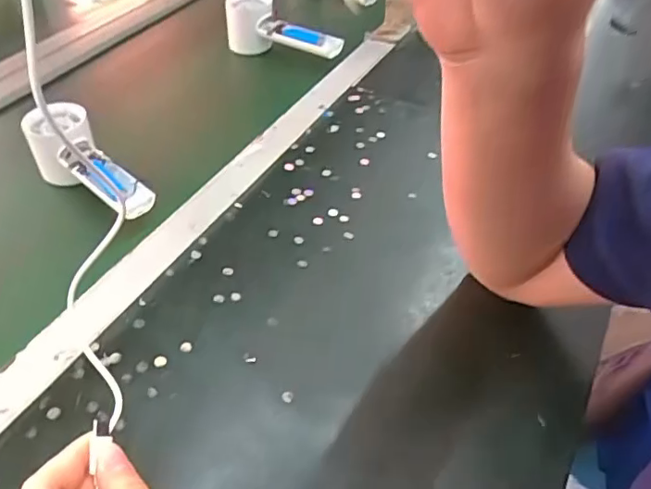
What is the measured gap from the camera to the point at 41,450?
0.946 feet

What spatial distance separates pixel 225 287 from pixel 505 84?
9.78 inches

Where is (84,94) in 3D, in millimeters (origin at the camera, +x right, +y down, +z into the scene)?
(-334, -204, 726)

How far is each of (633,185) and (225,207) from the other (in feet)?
0.984

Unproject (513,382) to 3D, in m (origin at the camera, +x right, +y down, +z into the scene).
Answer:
(0.134, 0.102, 0.400)

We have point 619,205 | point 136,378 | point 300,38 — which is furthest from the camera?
point 300,38

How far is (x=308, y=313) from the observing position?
1.294 ft

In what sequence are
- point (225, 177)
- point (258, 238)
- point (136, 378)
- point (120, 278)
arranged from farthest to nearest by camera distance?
point (225, 177) → point (258, 238) → point (120, 278) → point (136, 378)

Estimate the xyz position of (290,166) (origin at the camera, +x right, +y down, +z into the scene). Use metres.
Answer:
(-0.037, -0.071, 0.516)

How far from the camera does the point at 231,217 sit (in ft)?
1.502

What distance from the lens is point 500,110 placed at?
232 mm

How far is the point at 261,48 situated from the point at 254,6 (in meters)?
0.061

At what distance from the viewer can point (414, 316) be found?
16.10 inches

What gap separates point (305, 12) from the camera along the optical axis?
93.3 cm

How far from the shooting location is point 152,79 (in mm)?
725

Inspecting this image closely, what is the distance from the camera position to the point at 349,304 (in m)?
0.405

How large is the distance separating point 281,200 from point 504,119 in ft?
0.878

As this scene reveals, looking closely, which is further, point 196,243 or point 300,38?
point 300,38

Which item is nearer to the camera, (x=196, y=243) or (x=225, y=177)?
(x=196, y=243)

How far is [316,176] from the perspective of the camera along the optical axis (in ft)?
1.681

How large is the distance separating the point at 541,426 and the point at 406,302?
4.92 inches

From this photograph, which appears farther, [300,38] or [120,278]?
[300,38]

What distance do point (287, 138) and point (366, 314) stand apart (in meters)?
0.236
